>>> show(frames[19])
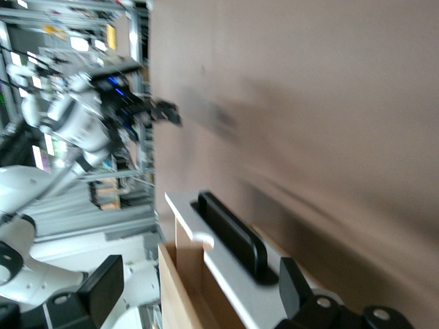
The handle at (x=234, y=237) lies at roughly 31.9 cm from the camera.
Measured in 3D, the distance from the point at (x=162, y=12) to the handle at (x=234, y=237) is 101.8 cm.
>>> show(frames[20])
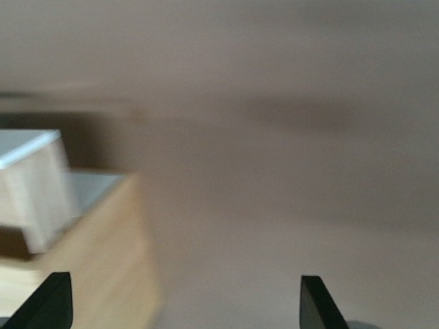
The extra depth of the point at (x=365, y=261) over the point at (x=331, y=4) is 12.9 cm.
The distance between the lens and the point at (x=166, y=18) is 43.1 cm.
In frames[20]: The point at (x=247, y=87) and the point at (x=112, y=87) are 17.6 cm apart.
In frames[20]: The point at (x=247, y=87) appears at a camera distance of 44.4 cm.
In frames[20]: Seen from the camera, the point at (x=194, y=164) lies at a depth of 51.1 cm.
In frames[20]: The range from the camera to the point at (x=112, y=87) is 49.0 cm.
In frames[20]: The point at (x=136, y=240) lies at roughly 57.1 cm from the camera.
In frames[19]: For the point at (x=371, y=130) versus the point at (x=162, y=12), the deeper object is the point at (x=162, y=12).
